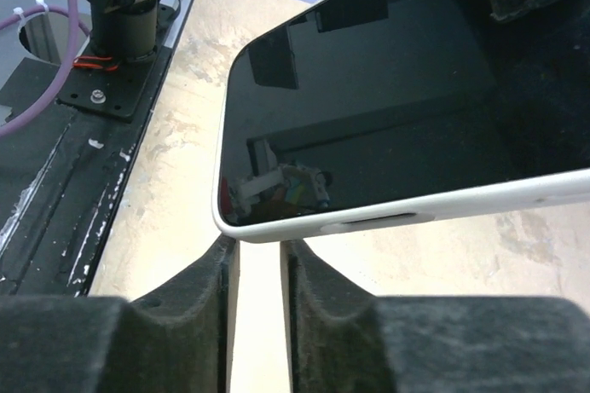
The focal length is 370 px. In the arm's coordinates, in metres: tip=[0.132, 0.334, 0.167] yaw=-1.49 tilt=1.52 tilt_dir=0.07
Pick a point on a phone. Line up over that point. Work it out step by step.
Phone: at (415, 113)
Where the gripper would land: (259, 232)
Error right in the picture ≈ 0.015 m
Error up in the picture ≈ -0.012 m (as if seen from straight overhead; perspective puts the point's pixel above the landing spot)
Picture right, in the arm's axes = (cos(yaw), sin(yaw)) = (cos(-1.49), sin(-1.49)) = (0.081, -0.997)
Picture up, in the arm's axes = (-sin(yaw), cos(yaw)) = (0.997, 0.081)
Move = error right × picture right + error up × picture up = 0.015 × (0.081, -0.997) + (-0.012) × (0.997, 0.081) = (-0.011, -0.016) m
Target = tip + move = (0.132, 0.334) + (-0.011, -0.016) = (0.121, 0.318) m
Distance to move = √((-0.011)² + (-0.016)²) = 0.019 m
Lined up before the move (within 0.02 m)? 0.019 < 0.02, so yes
